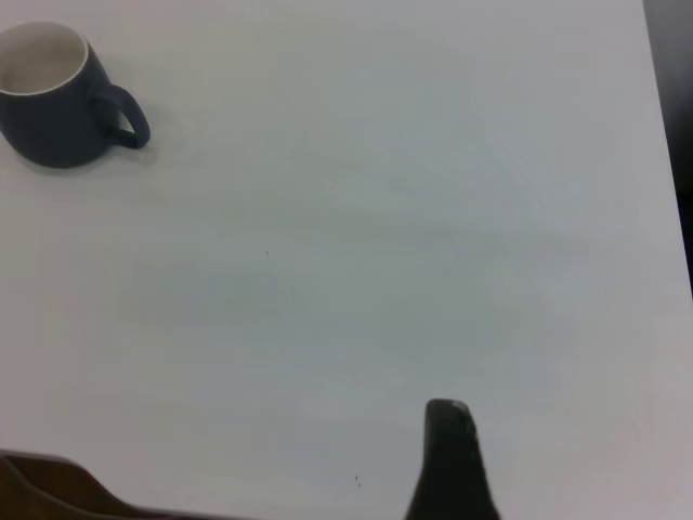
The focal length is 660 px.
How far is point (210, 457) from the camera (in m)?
0.45
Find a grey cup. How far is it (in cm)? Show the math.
Location: (55, 99)
Opposite edges: (75, 30), (75, 166)
Size in pixels = 166 - 30 = 136 px
Real size ~ 10.7 cm
Depth = focal length * real size / size in pixels = 660 * 10.7 / 136 = 51.9 cm
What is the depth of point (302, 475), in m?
0.44
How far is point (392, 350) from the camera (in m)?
0.49
